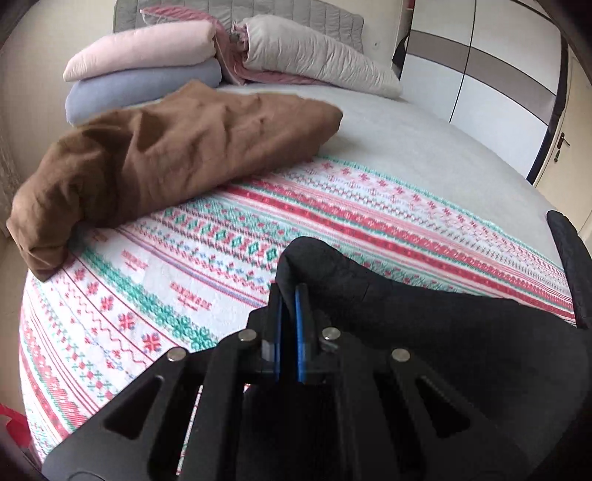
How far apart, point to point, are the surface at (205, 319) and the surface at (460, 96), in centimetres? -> roughly 220.8 centimetres
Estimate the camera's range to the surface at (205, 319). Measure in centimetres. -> roughly 13.3 centimetres
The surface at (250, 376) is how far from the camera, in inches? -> roughly 2.5 inches
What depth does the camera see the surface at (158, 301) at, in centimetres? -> roughly 13.5 centimetres
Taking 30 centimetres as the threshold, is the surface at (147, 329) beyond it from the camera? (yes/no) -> no
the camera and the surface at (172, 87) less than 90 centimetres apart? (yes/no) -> yes
